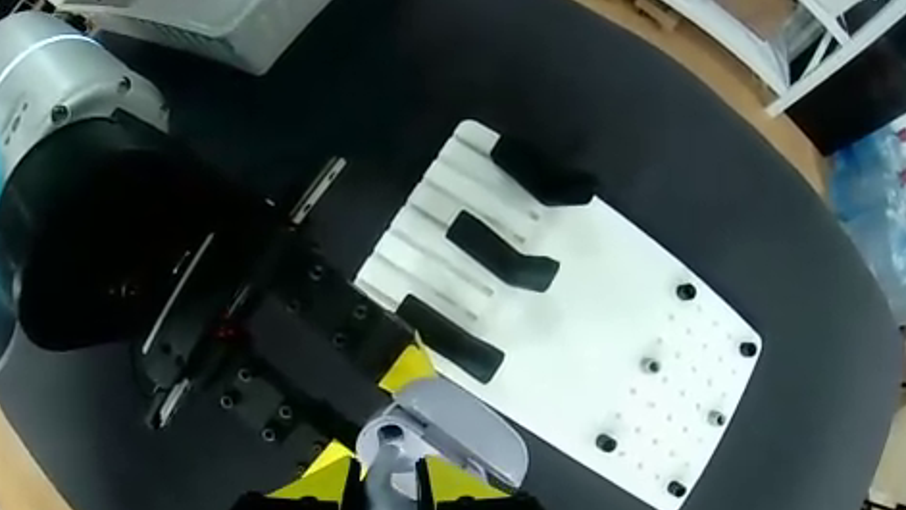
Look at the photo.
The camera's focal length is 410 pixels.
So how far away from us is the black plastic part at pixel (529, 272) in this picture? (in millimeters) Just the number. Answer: 222
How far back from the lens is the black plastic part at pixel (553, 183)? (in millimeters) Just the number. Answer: 228
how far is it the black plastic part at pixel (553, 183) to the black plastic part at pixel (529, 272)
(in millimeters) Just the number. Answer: 60
